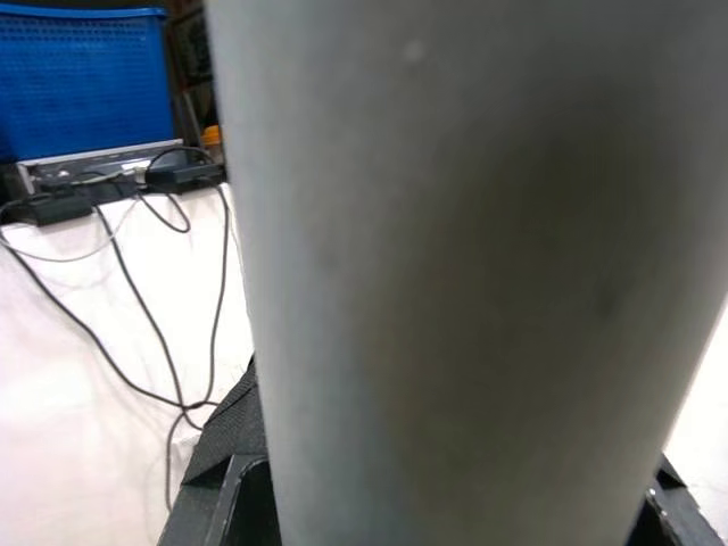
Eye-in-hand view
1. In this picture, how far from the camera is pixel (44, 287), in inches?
~26.1 in.
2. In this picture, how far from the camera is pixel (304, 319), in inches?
~1.9 in.
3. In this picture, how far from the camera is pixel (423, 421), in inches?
~1.8 in.
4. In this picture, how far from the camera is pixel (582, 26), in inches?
~1.5 in.
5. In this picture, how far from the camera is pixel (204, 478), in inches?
~2.7 in.
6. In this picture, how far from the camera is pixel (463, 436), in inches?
~1.8 in.
